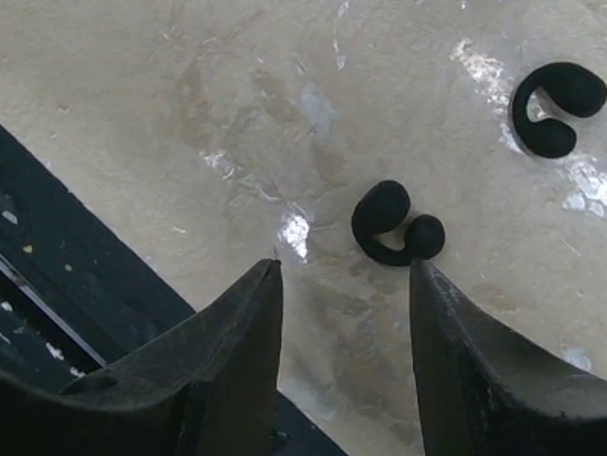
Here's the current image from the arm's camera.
Question: Please tell me the depth of the point at (x=471, y=415) as seen from the camera.
A. 3.9 centimetres
B. 7.1 centimetres
Answer: B

Question: Distance of the point at (x=49, y=86) from the lens?
A. 68.0 centimetres
B. 19.4 centimetres
C. 36.3 centimetres
D. 10.3 centimetres
Answer: B

Question: Of the point at (x=16, y=400) and the point at (x=265, y=361), which has the smaller depth?
A. the point at (x=265, y=361)
B. the point at (x=16, y=400)
Answer: B

Question: Which is more close to camera, the point at (x=220, y=358) or the point at (x=64, y=383)?
A. the point at (x=64, y=383)
B. the point at (x=220, y=358)
Answer: B

